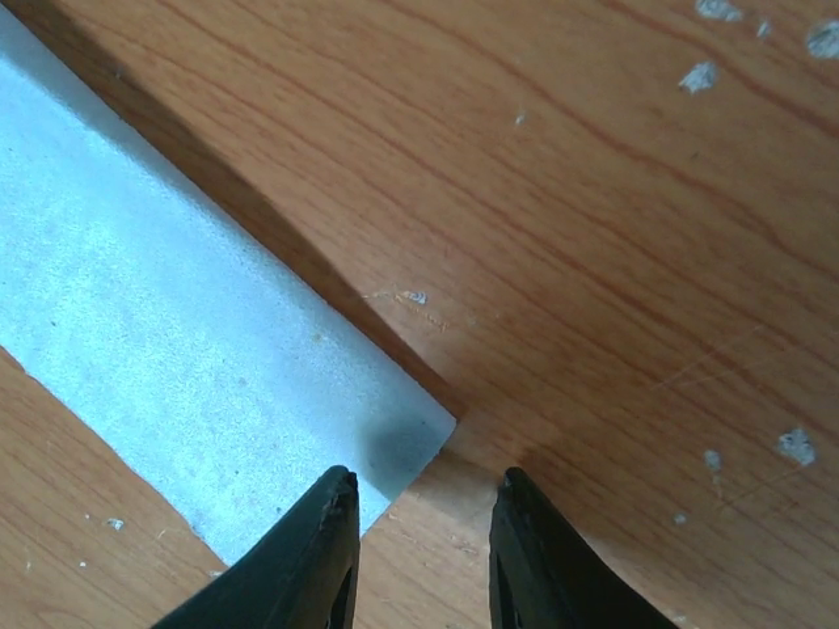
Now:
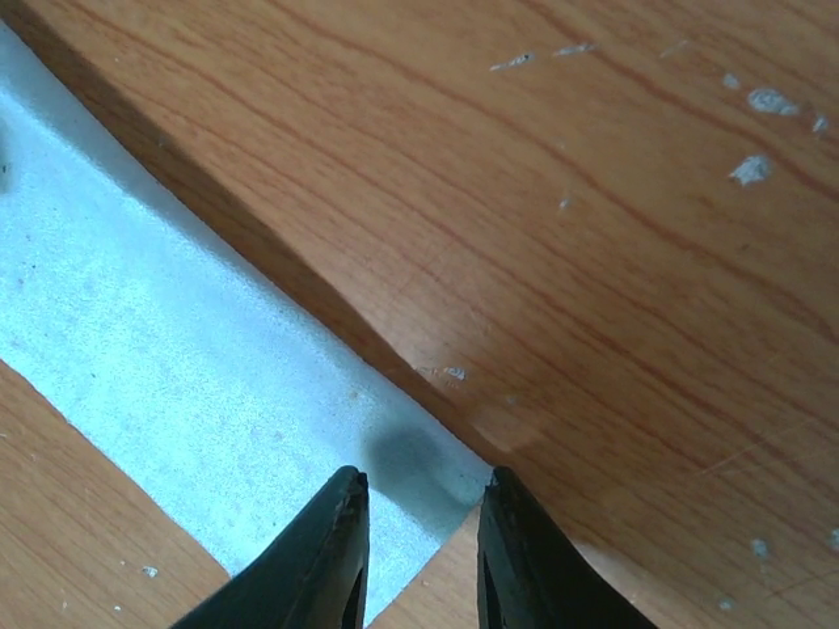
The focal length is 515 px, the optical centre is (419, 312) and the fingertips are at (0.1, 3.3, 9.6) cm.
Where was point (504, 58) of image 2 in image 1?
out of view
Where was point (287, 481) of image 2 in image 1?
[251, 428]
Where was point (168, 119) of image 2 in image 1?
[124, 48]
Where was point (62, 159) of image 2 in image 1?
[18, 91]
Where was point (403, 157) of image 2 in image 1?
[361, 79]
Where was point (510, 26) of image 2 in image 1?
out of view
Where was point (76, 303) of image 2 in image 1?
[36, 248]
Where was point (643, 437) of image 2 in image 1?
[600, 353]
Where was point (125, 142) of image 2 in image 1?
[80, 72]
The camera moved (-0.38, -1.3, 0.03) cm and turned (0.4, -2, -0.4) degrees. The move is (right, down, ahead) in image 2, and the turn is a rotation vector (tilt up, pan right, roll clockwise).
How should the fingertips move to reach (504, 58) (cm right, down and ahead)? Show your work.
Match in image 1: out of view, so can't triangulate
Estimated depth ≈ 8.0 cm
Right of the camera = (x − centre x) × depth / focal length = (504 − 419) × 8.0 / 515 = 1.3 cm
Down from the camera = (y − centre y) × depth / focal length = (58 − 312) × 8.0 / 515 = -3.9 cm
Offset = (right, down, depth) − fingertips = (1.3, -3.9, 8.0) − (0.1, 3.3, 9.6) = (1.2, -7.2, -1.6) cm
Between the fingers? no
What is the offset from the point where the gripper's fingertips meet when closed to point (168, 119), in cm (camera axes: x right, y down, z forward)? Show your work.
Match in image 1: (124, 48)
Lens distortion: small
Corrected for the turn = (124, 48) rotated by (-0.4, 2, 0.4) degrees = (150, 56)
Parallax in y = 56 − 119 = -63 px
Pixels from centre = 56 − 312 = -256 px
Depth = (focal length × move down − pixels from centre × move ahead) / parallax = (515 × (-1.3) − (-256) × 0.03) / (-63) = (-669.5 − (-7.68)) / (-63) = -661.82 / (-63) = 10.5 cm
Right of the camera = (x − centre x) × depth / focal length = (168 − 419) × 10.5 / 515 = -5.1 cm
Down from the camera = (y − centre y) × depth / focal length = (119 − 312) × 10.5 / 515 = -3.9 cm
Offset = (right, down, depth) − fingertips = (-5.1, -3.9, 10.5) − (0.1, 3.3, 9.6) = (-5.2, -7.2, 0.9) cm
Between the fingers? no
